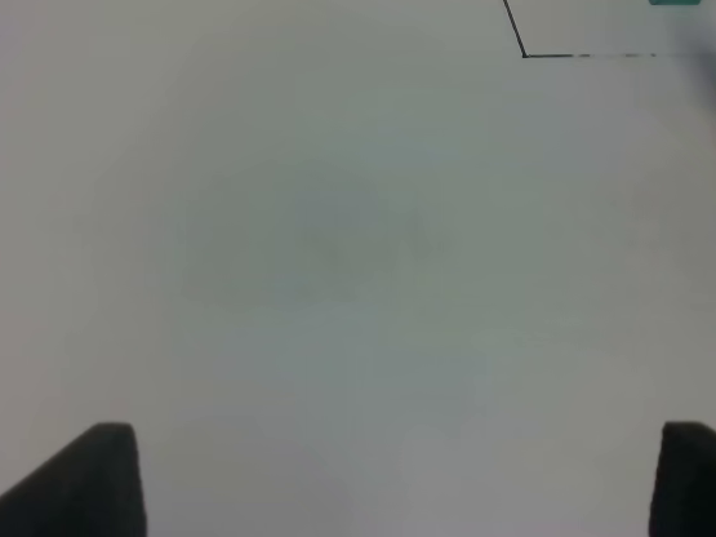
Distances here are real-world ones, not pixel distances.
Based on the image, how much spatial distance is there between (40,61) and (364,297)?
0.25m

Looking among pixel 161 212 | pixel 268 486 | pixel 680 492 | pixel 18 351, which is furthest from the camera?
pixel 161 212

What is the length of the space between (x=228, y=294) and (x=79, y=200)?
0.326 feet

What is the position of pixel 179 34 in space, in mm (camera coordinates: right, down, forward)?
(-113, -149, 502)

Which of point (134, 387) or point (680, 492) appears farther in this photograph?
point (134, 387)

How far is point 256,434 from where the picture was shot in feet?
1.19

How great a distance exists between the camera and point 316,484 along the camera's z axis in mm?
353

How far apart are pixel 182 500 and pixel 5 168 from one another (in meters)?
0.21

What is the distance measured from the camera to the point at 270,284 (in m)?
0.41

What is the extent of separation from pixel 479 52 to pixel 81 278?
0.29 metres

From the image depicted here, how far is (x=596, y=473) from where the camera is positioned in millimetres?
367

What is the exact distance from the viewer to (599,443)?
14.76 inches

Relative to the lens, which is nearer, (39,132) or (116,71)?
(39,132)

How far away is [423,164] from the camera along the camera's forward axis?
1.515 ft

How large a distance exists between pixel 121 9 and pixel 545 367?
346mm

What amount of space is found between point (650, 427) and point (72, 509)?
0.34 metres

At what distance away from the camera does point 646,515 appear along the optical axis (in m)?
0.36

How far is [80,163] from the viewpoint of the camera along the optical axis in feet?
1.44

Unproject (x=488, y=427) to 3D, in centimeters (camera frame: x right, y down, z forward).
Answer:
(6.2, 7.6, 37.4)

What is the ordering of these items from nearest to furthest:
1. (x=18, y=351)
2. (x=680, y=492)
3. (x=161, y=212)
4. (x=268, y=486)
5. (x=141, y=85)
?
(x=680, y=492) → (x=268, y=486) → (x=18, y=351) → (x=161, y=212) → (x=141, y=85)

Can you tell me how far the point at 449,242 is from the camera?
43.2cm

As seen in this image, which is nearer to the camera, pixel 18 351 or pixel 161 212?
pixel 18 351

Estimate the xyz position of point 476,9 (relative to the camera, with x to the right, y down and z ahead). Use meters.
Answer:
(0.083, -0.180, 0.542)
